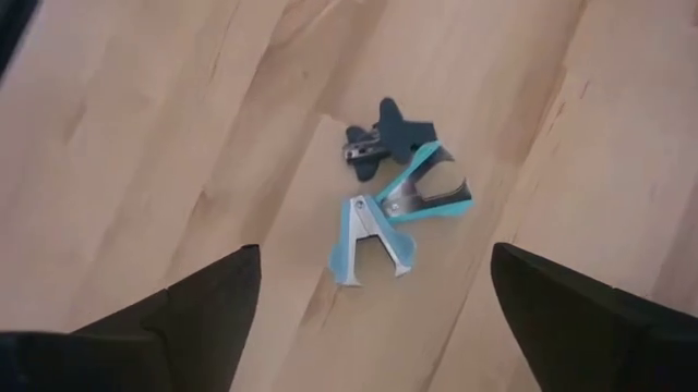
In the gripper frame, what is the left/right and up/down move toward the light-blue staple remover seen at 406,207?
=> 2.6 cm right, 2.5 cm down
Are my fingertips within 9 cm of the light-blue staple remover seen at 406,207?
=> no
